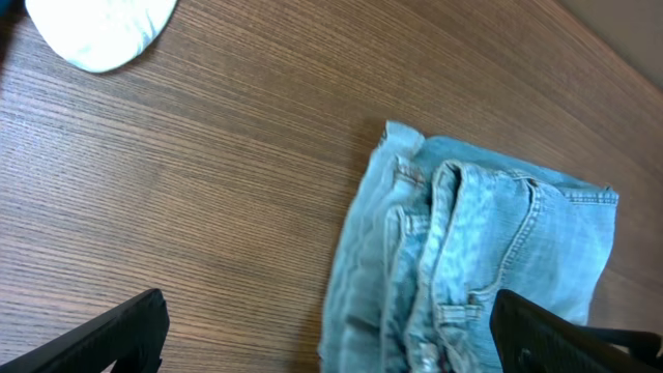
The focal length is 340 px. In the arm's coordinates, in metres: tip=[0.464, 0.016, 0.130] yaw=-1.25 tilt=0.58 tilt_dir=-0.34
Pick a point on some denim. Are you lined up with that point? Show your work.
Denim: at (466, 196)
Where the gripper would land: (251, 235)
Error right in the image ≈ 0.116 m
Error up in the image ≈ 0.029 m
Image right, in the arm's axes = (cos(yaw), sin(yaw)) = (cos(-1.25), sin(-1.25)) = (0.315, -0.949)
Image up, in the arm's axes = (-sin(yaw), cos(yaw)) = (0.949, 0.315)
Move = error right · image right + error up · image up = 0.116 · (0.315, -0.949) + 0.029 · (0.949, 0.315) = (0.064, -0.101) m
New position = tip + move = (0.464, 0.016) + (0.064, -0.101) = (0.528, -0.085) m
Length of the move = √(0.064² + (-0.101)²) = 0.120 m
Lined up (within 0.02 m)? 0.120 ≥ 0.02, so no
